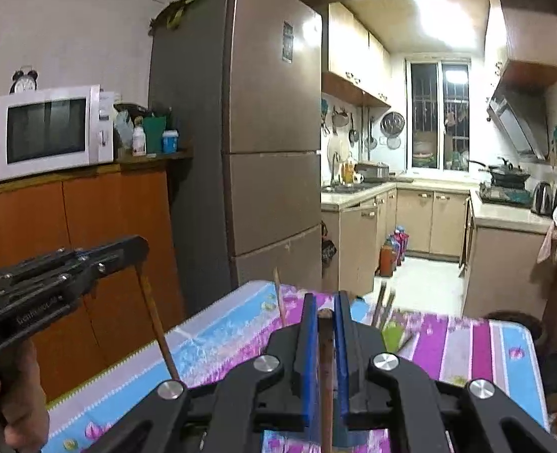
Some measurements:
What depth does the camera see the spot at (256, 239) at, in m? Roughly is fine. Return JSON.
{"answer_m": 1.1}
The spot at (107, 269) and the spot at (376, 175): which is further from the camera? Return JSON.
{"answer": "spot at (376, 175)"}
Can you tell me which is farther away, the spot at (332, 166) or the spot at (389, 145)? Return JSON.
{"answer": "spot at (389, 145)"}
